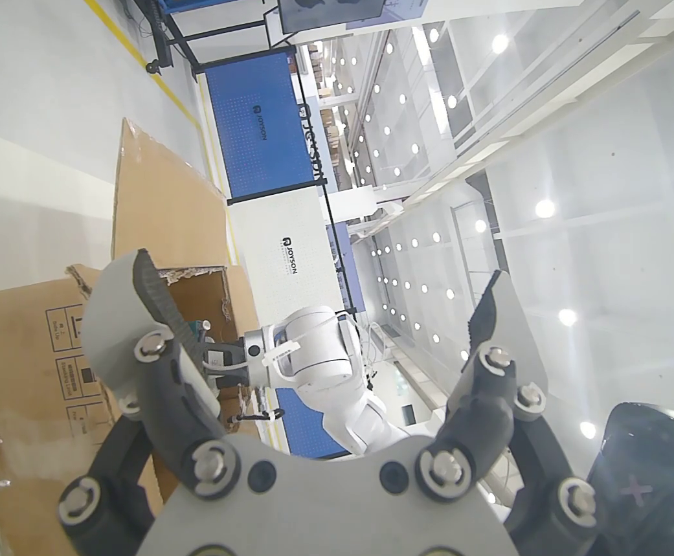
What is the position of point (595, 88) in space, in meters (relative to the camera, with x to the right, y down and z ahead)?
(3.467, -2.517, 3.817)

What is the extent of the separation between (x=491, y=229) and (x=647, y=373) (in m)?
2.995

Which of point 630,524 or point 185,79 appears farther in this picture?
point 185,79

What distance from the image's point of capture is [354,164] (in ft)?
21.949

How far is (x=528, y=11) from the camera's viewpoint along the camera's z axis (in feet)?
12.147

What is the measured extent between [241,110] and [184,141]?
2.884 feet

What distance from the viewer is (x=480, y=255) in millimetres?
5800

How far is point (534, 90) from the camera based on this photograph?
3931 mm

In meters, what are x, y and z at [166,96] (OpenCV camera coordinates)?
(-1.345, -1.432, 2.285)

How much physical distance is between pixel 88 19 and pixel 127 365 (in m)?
2.251

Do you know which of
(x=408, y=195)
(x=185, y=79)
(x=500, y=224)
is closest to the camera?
(x=185, y=79)

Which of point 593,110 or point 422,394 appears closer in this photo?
point 593,110

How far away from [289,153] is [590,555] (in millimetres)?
3291

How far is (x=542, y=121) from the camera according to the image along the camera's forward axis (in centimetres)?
426.1

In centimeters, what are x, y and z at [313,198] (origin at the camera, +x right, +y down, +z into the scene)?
(-24.3, -82.6, 317.8)

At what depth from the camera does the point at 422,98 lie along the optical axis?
545.8 cm

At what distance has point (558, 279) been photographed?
4569mm

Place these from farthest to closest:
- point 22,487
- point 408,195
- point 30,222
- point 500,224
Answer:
point 408,195 > point 500,224 > point 30,222 > point 22,487

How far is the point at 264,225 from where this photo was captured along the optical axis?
3200 millimetres

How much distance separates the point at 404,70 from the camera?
5.665 m

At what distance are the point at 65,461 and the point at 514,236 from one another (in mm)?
5796

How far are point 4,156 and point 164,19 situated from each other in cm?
285.0

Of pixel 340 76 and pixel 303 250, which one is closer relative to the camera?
pixel 303 250
